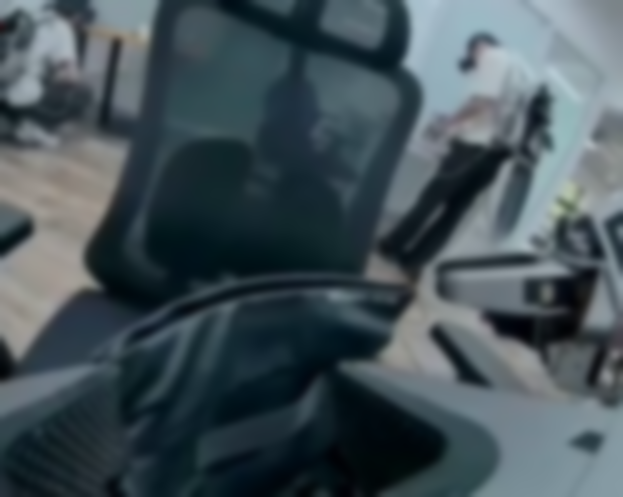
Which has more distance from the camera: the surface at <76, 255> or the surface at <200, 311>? surface at <76, 255>
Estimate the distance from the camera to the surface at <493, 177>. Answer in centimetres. 161.7
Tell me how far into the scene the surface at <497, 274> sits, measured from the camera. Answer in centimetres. 21.1
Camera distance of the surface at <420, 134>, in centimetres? 207.3
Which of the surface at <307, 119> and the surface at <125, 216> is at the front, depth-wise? surface at <125, 216>
